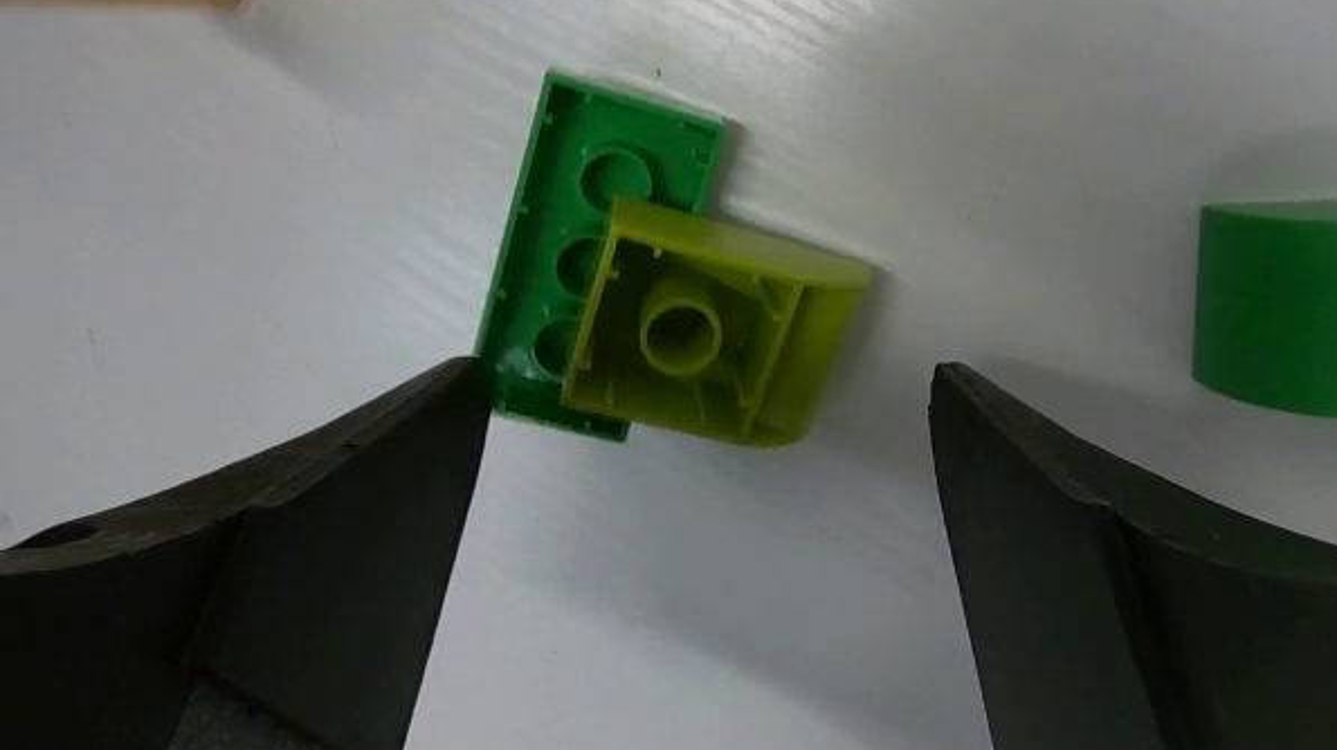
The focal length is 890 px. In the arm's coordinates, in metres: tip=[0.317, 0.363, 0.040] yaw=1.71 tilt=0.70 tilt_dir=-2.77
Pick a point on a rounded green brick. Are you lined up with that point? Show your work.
Rounded green brick: pixel (1326, 308)
Where the gripper would land, going straight down: (704, 380)
Offset right in the picture ≈ 0.096 m
Offset up in the picture ≈ 0.015 m
Picture right, in the arm's axes = (cos(yaw), sin(yaw)) = (cos(1.71), sin(1.71)) = (-0.139, 0.990)
Picture up, in the arm's axes = (-sin(yaw), cos(yaw)) = (-0.990, -0.139)
Move = offset right × picture right + offset up × picture up = 0.096 × (-0.139, 0.990) + 0.015 × (-0.990, -0.139) = (-0.028, 0.093) m
Target = tip + move = (0.317, 0.363) + (-0.028, 0.093) = (0.289, 0.456) m
Length of the move = √((-0.028)² + 0.093²) = 0.097 m
Lined up (within 0.02 m)? 0.097 ≥ 0.02, so no
